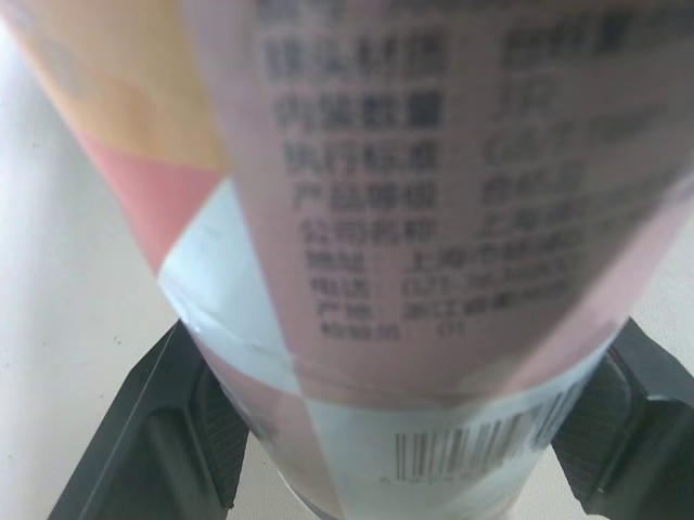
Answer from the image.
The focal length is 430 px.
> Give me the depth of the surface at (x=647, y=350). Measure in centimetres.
Close to 6.2 cm.
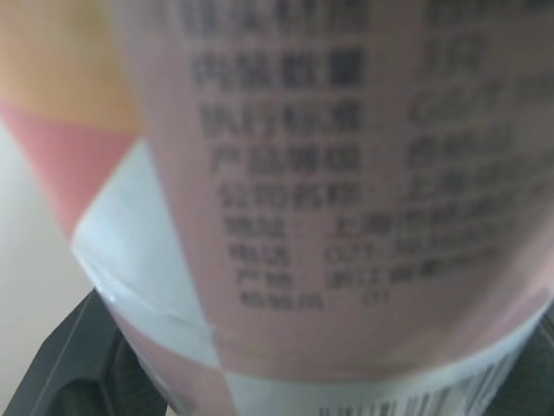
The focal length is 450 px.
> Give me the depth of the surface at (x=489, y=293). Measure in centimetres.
Close to 5.2 cm.
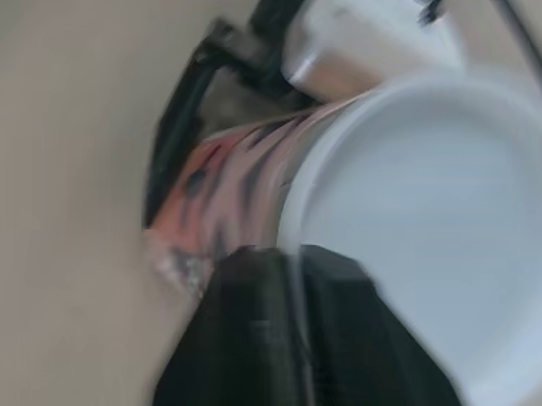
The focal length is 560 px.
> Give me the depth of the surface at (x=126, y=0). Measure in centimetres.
Close to 22.0 cm.
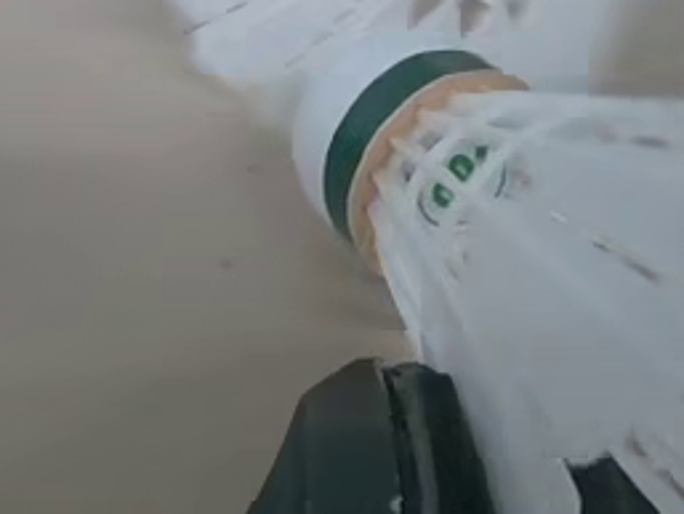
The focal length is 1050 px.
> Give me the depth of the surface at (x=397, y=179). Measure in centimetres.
Close to 11.1 cm.
